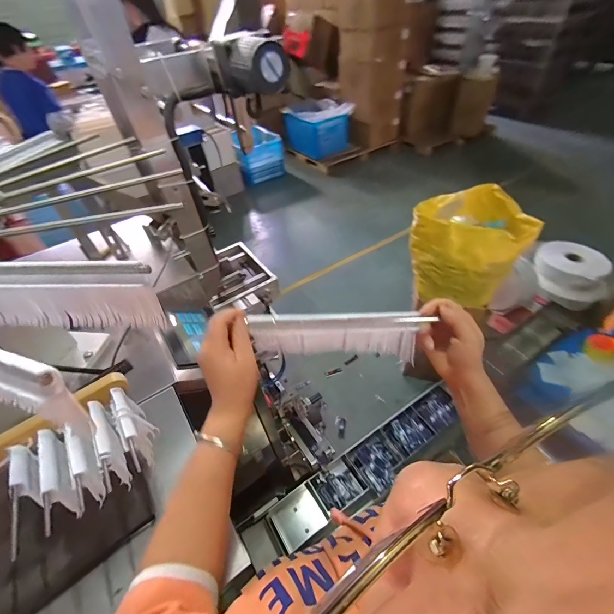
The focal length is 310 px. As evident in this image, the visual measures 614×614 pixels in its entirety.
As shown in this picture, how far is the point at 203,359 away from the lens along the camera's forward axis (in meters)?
0.35

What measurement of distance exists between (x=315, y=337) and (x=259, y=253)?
259.4 centimetres

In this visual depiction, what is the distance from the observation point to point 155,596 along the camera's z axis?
0.26m

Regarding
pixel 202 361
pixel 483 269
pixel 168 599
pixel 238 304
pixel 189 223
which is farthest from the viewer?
pixel 483 269

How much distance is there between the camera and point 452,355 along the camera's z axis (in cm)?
39.8

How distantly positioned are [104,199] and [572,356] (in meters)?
1.59

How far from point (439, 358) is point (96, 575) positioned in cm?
49.5

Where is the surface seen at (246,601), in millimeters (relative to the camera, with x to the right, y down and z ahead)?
(-51, 249, 262)

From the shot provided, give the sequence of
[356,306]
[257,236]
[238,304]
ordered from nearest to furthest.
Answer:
[238,304]
[356,306]
[257,236]

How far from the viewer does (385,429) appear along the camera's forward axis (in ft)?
3.65

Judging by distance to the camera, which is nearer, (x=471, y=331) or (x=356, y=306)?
(x=471, y=331)

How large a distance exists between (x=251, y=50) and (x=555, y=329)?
1483 mm

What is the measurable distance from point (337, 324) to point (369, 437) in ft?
3.02

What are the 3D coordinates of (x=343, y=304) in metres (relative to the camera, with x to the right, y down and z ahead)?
(0.305, -0.020, 2.567)

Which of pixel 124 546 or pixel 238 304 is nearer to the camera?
pixel 124 546

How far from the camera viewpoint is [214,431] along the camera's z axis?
33.6 centimetres

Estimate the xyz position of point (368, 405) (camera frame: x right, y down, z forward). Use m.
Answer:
(0.327, 0.528, 1.653)

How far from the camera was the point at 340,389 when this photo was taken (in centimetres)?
168.8

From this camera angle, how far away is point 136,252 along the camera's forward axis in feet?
2.78

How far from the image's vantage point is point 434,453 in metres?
1.06

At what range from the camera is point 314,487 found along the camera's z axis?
1.04 metres

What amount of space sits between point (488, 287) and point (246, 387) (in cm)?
109.0
